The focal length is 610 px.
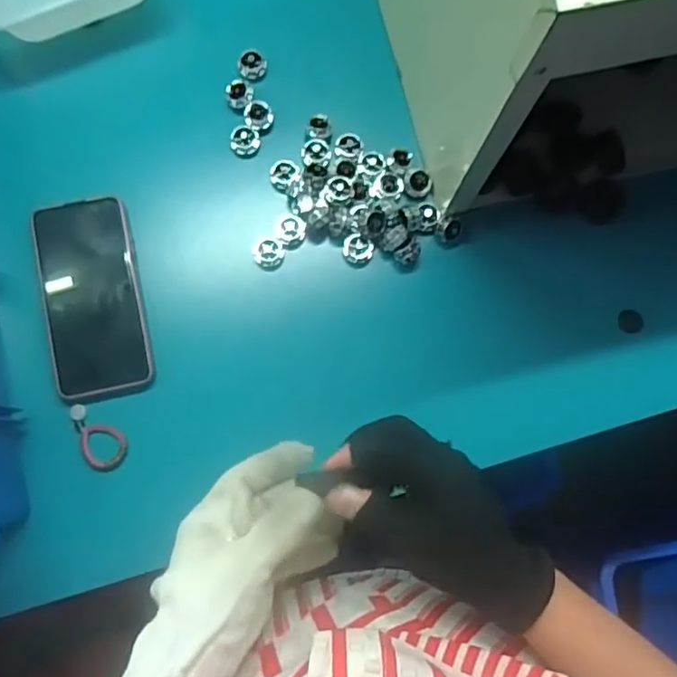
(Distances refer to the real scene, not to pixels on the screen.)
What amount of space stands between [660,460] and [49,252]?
150.5cm

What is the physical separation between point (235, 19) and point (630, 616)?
95.2cm

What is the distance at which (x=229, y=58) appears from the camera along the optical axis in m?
0.589

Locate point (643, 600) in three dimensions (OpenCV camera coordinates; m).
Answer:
(0.463, 0.398, 0.922)

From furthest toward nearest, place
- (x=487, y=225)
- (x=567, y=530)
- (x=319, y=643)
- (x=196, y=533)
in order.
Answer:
(x=567, y=530), (x=487, y=225), (x=196, y=533), (x=319, y=643)

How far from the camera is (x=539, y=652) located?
34.1cm

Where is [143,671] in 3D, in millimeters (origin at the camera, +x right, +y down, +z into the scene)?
(-99, 169, 308)

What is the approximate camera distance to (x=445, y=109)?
0.613m

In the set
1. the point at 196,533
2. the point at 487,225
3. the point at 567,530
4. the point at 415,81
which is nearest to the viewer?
the point at 196,533

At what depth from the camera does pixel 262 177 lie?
561 millimetres

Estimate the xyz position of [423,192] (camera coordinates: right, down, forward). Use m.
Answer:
(0.078, -0.134, 0.560)

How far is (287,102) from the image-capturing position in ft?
1.906

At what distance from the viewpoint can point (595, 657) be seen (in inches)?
13.13

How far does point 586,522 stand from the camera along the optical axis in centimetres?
151.0

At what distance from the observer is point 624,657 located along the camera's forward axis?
1.083 ft

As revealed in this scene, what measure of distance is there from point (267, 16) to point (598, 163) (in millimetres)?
348

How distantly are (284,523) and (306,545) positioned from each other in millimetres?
47

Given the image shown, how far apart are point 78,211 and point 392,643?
0.438 meters

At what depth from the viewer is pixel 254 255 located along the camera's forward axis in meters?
0.544

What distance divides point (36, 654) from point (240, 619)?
940mm

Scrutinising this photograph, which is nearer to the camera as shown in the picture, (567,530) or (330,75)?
(330,75)

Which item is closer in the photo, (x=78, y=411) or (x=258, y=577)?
(x=258, y=577)

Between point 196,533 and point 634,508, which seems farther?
point 634,508
